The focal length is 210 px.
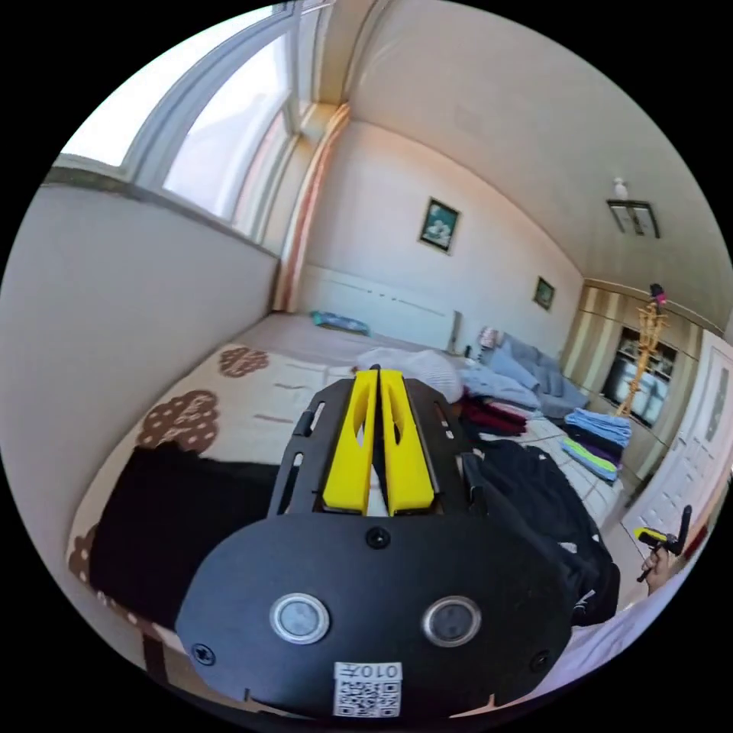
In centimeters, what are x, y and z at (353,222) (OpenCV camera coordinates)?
(-20.4, -192.9, 233.3)

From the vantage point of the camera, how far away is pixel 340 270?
100.80 inches

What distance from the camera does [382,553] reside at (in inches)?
1.71

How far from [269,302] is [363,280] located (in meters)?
1.227

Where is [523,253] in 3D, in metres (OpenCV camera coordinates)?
(2.647, -2.060, 2.761)

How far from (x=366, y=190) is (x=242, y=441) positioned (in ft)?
9.989

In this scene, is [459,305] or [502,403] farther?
[459,305]

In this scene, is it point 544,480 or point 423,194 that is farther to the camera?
point 423,194

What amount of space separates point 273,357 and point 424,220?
8.812 feet

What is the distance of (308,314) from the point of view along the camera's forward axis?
2.638 metres

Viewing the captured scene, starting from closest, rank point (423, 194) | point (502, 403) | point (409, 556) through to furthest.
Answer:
point (409, 556)
point (502, 403)
point (423, 194)

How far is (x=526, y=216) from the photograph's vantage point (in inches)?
97.66

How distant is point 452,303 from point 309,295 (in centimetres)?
202.7

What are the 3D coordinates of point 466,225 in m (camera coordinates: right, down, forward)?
(1.437, -2.179, 2.512)

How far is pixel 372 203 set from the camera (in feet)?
7.396

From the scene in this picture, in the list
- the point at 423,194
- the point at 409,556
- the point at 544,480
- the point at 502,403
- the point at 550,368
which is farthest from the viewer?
the point at 550,368

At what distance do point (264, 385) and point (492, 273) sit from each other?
351.7 cm

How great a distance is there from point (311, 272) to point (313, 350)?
58.63 inches

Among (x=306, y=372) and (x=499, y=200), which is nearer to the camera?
(x=306, y=372)

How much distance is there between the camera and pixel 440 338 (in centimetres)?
304.7

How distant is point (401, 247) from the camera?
2.555m

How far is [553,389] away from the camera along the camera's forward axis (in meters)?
3.096

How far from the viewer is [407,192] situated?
7.332 feet
